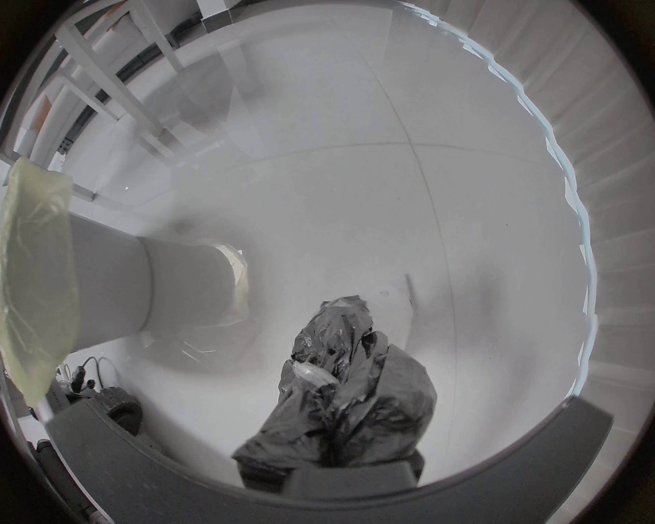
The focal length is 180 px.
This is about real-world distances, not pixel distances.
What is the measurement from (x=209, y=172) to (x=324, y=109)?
214 millimetres

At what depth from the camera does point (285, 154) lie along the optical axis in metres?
0.23

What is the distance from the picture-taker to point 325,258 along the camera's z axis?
21.5cm

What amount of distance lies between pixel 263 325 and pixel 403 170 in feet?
0.93

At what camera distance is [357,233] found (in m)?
0.22

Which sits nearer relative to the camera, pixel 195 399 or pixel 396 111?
pixel 195 399

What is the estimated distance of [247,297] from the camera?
211 mm

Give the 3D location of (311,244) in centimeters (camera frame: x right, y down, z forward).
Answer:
(-1.9, -2.3, 21.6)

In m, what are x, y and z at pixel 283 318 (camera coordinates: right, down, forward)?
(-0.053, 0.068, 0.209)

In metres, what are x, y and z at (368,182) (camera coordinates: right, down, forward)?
(0.056, -0.109, 0.224)

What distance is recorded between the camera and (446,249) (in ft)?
0.70

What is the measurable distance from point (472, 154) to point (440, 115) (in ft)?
0.32

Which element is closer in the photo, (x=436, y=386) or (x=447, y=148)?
(x=436, y=386)

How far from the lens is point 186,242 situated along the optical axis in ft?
0.72

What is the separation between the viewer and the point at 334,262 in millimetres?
214

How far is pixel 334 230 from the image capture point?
218 millimetres

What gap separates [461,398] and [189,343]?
0.43 meters

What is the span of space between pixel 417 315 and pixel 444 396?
0.15 metres

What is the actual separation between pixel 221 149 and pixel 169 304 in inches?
10.25

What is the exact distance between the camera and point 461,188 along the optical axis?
22.3 centimetres

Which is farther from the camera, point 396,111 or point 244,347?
point 396,111
